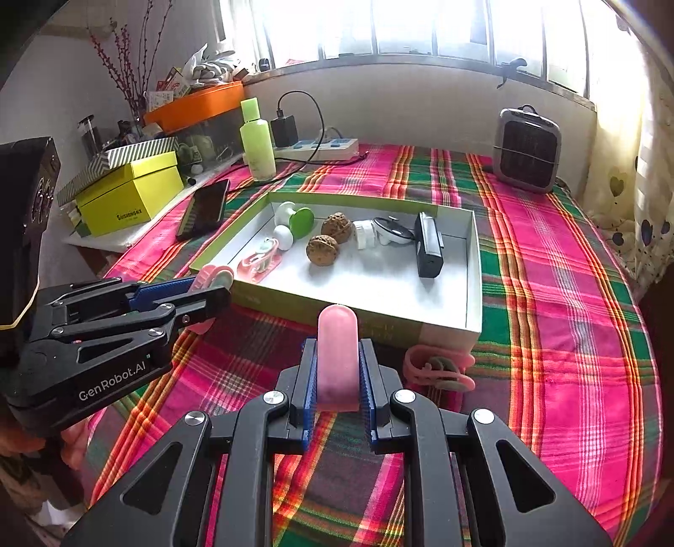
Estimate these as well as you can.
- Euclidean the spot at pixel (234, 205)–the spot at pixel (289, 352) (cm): 28
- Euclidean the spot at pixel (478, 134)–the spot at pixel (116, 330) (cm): 69
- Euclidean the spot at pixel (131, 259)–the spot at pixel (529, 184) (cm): 65
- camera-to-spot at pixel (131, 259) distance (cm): 32
